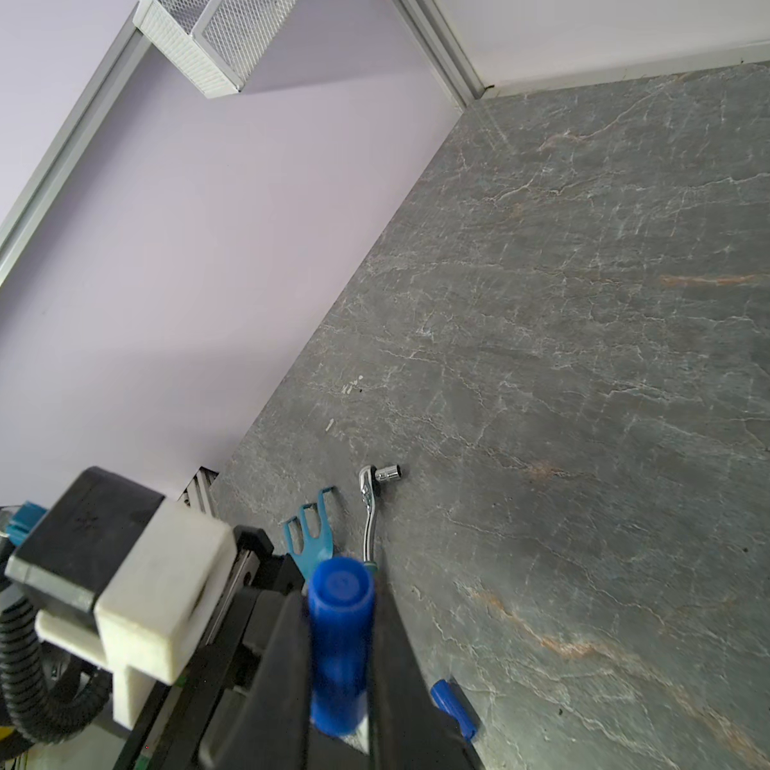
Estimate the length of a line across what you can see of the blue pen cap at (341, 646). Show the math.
True span ≈ 3.8 cm
Edges: (341, 557), (341, 735)
Apparent span = 735 - 557 = 178 px
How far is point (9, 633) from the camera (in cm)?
12.4
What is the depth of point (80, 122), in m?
0.490
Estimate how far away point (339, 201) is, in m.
0.661
